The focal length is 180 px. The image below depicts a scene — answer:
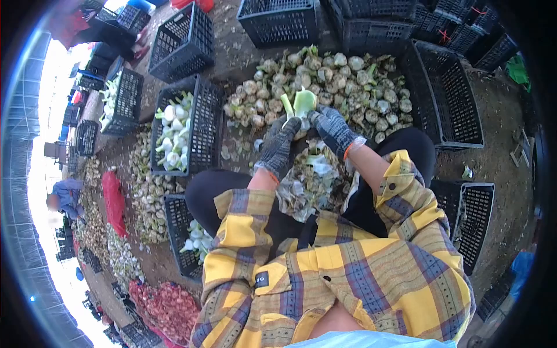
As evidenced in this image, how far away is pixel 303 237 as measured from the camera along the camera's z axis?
1.277ft

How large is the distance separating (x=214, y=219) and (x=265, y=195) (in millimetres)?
118

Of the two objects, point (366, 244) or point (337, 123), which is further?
point (337, 123)

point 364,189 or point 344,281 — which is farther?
point 364,189

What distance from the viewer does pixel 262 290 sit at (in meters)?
0.223

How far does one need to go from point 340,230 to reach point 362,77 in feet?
1.812

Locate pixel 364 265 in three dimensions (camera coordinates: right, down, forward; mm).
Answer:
(136, 142, 221)

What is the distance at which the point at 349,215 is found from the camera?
1.322ft

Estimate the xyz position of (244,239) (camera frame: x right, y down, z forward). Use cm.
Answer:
(-5.4, 11.7, 29.1)

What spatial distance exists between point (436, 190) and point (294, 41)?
3.105 feet

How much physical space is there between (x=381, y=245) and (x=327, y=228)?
0.157 metres

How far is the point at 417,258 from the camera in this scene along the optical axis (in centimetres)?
15.9

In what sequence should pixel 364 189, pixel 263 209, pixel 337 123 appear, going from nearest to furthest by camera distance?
pixel 337 123
pixel 263 209
pixel 364 189

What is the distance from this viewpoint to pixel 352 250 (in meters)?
0.257

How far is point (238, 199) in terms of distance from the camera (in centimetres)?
33.1

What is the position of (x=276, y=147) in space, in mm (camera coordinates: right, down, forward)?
(2, -47, 334)

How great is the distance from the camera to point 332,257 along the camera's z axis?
26.6 cm

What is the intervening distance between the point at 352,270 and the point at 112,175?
6.165 feet

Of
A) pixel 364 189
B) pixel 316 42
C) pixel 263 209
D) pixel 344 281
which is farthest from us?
pixel 316 42

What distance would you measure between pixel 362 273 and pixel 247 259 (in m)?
0.195

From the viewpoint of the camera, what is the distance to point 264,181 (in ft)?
1.123

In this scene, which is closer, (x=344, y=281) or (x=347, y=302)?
(x=347, y=302)

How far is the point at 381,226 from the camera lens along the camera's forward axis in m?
0.341
